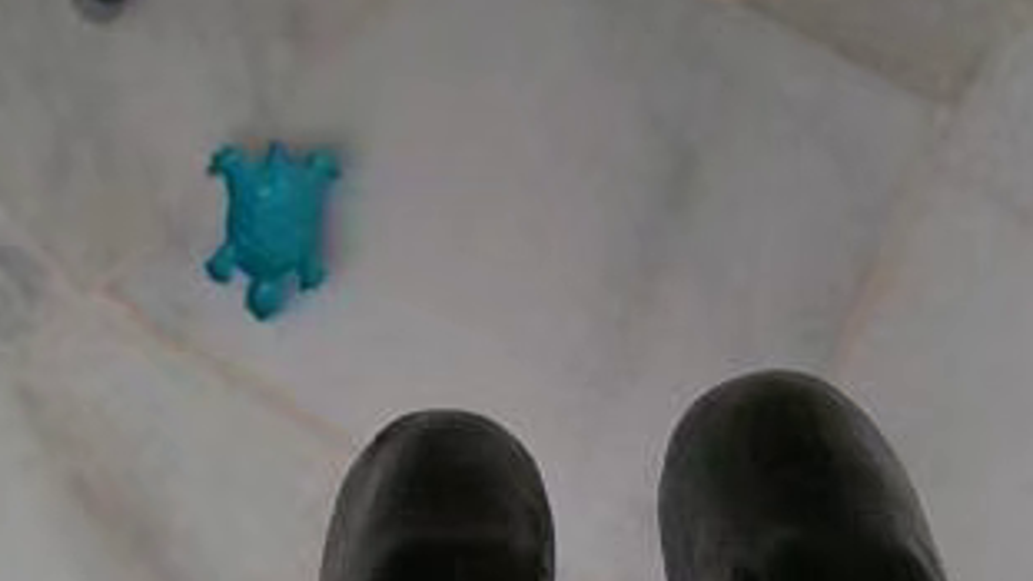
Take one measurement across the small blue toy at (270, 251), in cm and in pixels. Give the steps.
True size ≈ 9.3 cm
Opposite edges: (268, 320), (274, 141)
Apparent size = √((274 - 268)² + (320 - 141)²) = 179 px
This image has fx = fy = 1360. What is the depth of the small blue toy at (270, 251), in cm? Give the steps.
Depth = focal length × true size / apparent size = 1360 × 9.3 / 179 = 70.7 cm
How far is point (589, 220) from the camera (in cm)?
68.0
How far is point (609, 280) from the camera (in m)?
0.677
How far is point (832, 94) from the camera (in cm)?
65.6
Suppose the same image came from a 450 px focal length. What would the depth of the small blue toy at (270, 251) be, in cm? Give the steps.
Depth = focal length × true size / apparent size = 450 × 9.3 / 179 = 23.4 cm
